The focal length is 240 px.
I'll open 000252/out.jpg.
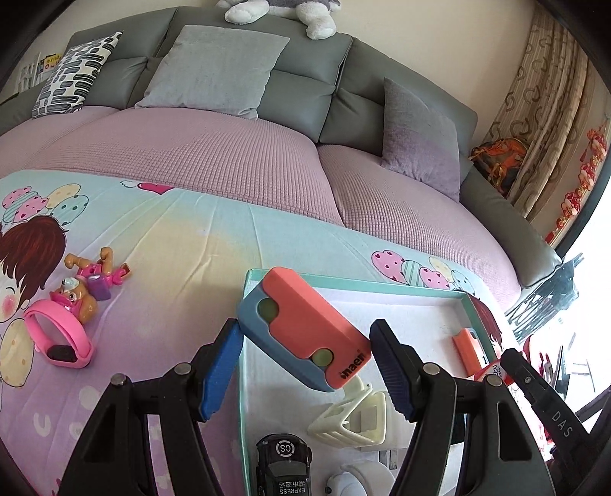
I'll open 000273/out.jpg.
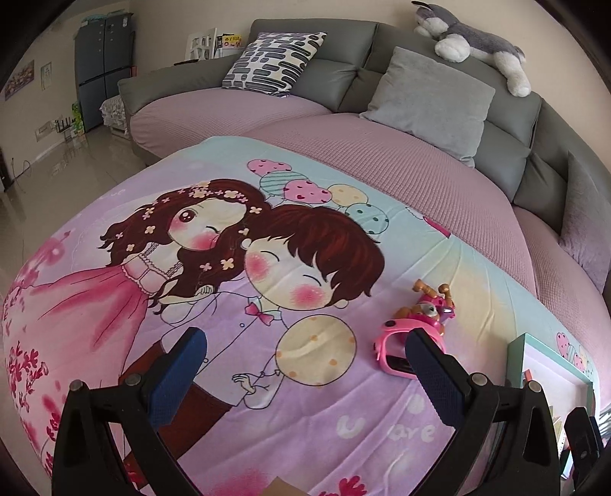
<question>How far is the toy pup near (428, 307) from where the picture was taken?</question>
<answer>177 mm</answer>
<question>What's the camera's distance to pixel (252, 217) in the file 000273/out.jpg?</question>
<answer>252 mm</answer>
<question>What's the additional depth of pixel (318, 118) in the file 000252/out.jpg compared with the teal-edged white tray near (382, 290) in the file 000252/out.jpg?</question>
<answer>511 mm</answer>
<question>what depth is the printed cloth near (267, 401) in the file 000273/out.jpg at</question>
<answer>148 mm</answer>
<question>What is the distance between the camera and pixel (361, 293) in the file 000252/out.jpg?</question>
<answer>222 mm</answer>
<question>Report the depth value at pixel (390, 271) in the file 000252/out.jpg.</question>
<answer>287 mm</answer>
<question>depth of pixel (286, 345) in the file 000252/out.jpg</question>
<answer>109 mm</answer>
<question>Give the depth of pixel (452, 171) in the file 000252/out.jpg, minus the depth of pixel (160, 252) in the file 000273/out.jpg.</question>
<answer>518 mm</answer>
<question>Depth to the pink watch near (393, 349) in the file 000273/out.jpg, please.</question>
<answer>183 mm</answer>
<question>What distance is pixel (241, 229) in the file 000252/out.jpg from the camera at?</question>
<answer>249 mm</answer>
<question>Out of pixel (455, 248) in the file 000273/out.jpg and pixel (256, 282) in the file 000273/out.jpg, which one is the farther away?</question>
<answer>pixel (455, 248) in the file 000273/out.jpg</answer>
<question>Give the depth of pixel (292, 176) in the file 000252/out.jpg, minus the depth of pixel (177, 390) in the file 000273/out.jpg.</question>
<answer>334 mm</answer>
